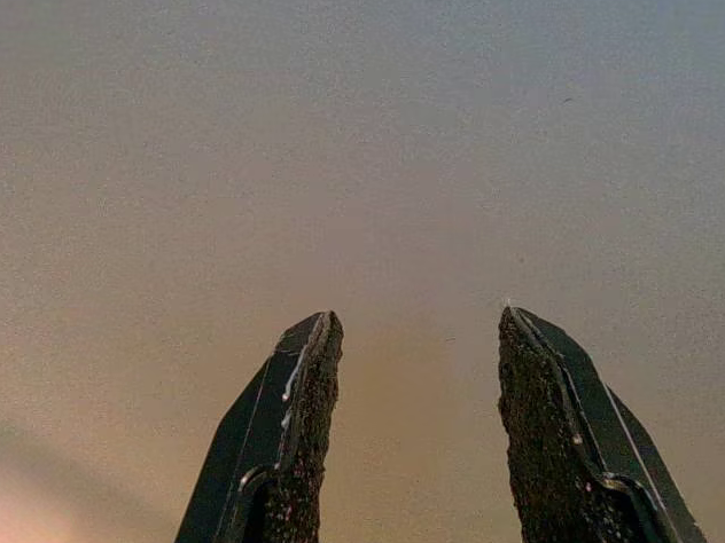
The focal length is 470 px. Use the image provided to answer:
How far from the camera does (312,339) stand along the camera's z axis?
0.094 metres

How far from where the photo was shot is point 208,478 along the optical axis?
0.218 ft

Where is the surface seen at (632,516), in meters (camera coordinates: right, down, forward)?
(0.036, 0.032, 0.061)

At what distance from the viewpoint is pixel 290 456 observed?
7.1 cm

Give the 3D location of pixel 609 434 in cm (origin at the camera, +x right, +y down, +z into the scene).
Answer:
(3.7, 2.4, 6.9)

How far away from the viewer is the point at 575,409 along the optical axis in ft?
0.239

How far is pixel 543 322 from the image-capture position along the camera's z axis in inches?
3.74

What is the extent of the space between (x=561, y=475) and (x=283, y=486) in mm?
43

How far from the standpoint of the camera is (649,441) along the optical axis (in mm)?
69

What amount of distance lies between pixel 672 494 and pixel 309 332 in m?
0.065

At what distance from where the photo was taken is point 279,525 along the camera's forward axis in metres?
0.067

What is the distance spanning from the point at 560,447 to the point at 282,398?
0.148ft

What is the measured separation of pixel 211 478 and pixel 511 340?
2.53 inches

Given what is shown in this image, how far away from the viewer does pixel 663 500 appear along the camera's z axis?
0.204 feet

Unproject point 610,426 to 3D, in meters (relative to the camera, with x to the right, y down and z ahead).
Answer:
(0.038, 0.024, 0.070)

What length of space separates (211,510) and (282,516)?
0.41 inches

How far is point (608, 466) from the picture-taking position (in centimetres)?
6.5

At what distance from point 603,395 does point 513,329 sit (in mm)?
26
